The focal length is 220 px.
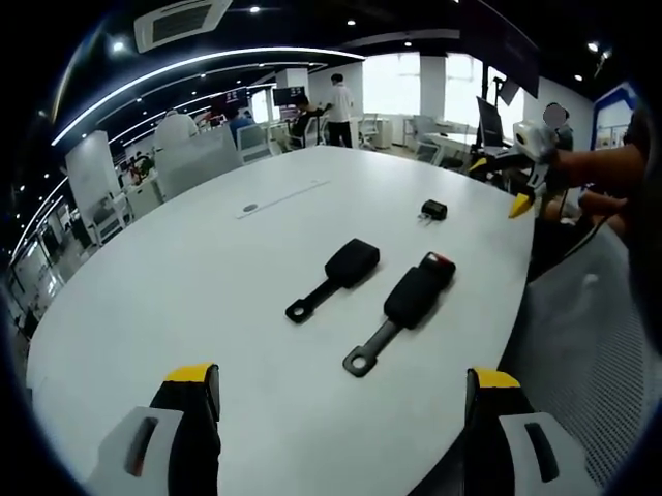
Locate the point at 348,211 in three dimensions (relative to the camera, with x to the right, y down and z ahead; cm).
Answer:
(1.7, -10.8, 46.1)

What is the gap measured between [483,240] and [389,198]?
239mm

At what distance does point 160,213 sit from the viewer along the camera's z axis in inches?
22.88

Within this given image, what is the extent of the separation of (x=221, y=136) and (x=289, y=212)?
846 mm

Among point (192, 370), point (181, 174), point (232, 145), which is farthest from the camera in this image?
point (232, 145)

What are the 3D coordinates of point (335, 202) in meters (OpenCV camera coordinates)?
(-0.010, -0.139, 0.496)

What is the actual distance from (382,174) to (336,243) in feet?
1.27

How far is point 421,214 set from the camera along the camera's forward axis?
441 millimetres

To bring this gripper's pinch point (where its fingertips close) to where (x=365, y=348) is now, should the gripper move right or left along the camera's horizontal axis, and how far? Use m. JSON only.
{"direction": "right", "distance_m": 0.024}

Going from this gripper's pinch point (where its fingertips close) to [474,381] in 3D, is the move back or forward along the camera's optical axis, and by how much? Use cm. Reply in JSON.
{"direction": "back", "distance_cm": 3.9}

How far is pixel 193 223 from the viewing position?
481mm

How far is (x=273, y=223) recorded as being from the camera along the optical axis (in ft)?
1.44

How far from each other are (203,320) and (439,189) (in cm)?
62.7

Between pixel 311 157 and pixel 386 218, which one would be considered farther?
pixel 311 157

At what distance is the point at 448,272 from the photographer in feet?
0.91

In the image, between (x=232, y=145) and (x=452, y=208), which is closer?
(x=452, y=208)

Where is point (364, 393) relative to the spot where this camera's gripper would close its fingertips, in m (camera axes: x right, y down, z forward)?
(0.021, 0.074, 0.075)

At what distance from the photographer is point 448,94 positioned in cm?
287.0

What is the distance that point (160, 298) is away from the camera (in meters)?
0.29

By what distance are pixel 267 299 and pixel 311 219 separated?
0.21 m

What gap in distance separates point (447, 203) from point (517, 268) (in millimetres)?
247

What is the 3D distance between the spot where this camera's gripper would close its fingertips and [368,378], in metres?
0.11

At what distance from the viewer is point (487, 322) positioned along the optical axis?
23.5 cm

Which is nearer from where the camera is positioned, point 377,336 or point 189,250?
point 377,336

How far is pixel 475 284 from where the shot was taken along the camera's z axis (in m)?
0.29

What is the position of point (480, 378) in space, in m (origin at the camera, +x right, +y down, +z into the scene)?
(0.065, 0.054, 0.076)

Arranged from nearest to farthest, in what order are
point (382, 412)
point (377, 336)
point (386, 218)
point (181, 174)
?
point (382, 412), point (377, 336), point (386, 218), point (181, 174)
